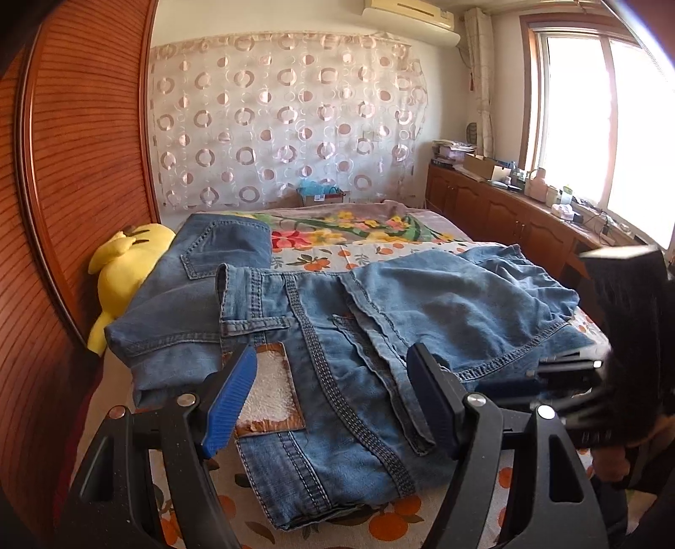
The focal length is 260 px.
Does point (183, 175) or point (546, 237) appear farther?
point (183, 175)

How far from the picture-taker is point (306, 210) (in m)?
1.34

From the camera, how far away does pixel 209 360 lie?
0.18 m

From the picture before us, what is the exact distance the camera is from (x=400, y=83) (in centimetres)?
159.4

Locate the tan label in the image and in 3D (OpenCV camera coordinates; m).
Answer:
[270,389], at (-0.042, 0.074, 0.170)

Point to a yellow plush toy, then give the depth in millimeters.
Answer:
(127, 270), 480 millimeters

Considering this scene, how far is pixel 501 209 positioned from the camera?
1.39 m

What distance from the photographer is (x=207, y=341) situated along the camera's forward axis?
0.19 metres

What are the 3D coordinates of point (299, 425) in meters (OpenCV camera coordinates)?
(-0.021, 0.094, 0.155)

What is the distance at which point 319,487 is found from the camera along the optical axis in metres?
0.12

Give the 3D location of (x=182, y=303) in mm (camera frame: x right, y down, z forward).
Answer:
(-139, 18, 214)

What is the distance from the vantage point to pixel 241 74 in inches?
52.71

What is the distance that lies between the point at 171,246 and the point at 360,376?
294 millimetres

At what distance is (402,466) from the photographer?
130mm

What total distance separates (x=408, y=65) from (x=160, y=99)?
196.4 cm

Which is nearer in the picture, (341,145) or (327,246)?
(327,246)

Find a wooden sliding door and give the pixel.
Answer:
[85, 169]

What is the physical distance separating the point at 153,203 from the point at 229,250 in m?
0.97

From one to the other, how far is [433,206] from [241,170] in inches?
63.87

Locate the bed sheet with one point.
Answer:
(380,520)
